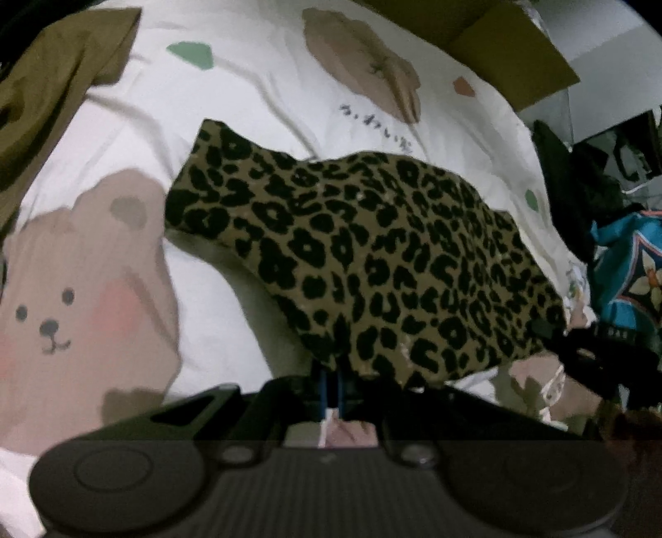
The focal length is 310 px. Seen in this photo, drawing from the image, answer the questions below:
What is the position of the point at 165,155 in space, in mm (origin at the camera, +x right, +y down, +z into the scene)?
(-119, -99, 182)

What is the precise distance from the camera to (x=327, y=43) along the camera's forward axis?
0.893 feet

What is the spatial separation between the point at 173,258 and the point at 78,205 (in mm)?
84

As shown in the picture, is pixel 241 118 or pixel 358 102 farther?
pixel 358 102

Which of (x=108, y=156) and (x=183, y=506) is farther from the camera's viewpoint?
(x=108, y=156)

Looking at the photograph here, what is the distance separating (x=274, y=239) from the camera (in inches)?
6.83

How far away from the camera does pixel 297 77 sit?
0.243 meters

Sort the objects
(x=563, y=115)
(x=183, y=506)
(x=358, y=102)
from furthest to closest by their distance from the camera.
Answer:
(x=563, y=115) → (x=358, y=102) → (x=183, y=506)

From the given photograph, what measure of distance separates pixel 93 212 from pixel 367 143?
0.241 metres

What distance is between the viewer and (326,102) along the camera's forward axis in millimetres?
252

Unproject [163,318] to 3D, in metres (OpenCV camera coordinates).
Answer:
(-0.103, 0.016, 0.169)

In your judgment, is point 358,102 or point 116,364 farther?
point 358,102

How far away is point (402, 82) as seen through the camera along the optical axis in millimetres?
303

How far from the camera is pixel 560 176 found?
1.513ft

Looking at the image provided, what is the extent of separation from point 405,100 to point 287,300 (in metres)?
0.288

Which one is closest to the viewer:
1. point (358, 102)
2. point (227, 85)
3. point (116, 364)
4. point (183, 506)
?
point (183, 506)

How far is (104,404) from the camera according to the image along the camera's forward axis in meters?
0.141

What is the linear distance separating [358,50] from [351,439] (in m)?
0.422

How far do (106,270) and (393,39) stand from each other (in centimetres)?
48.8

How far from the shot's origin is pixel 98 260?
0.153 meters

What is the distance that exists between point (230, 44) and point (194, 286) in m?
0.241

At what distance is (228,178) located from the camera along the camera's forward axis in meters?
0.178

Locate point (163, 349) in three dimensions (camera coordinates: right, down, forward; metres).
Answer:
(-0.102, 0.035, 0.166)
